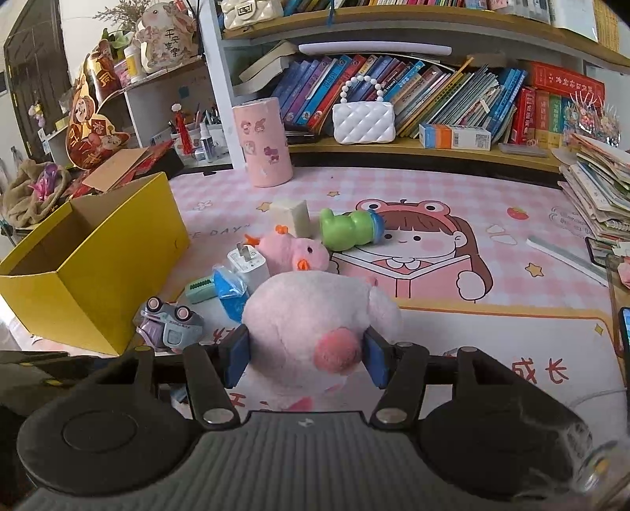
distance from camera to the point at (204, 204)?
Approximately 54.1 centimeters.

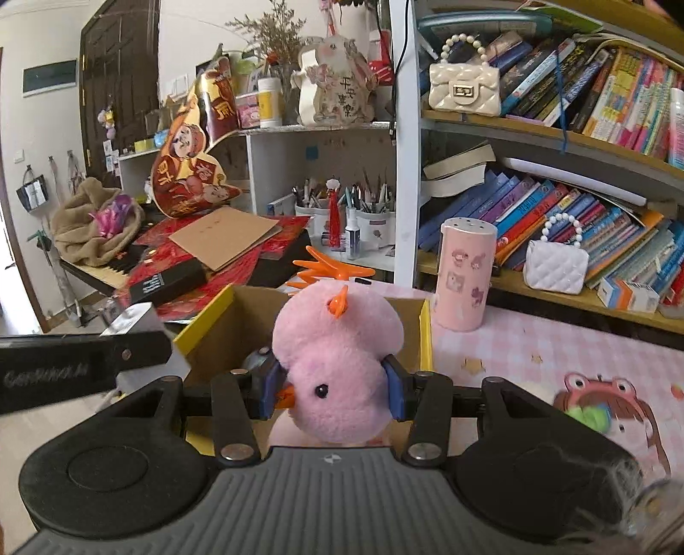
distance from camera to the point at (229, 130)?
Approximately 73.3 centimeters.

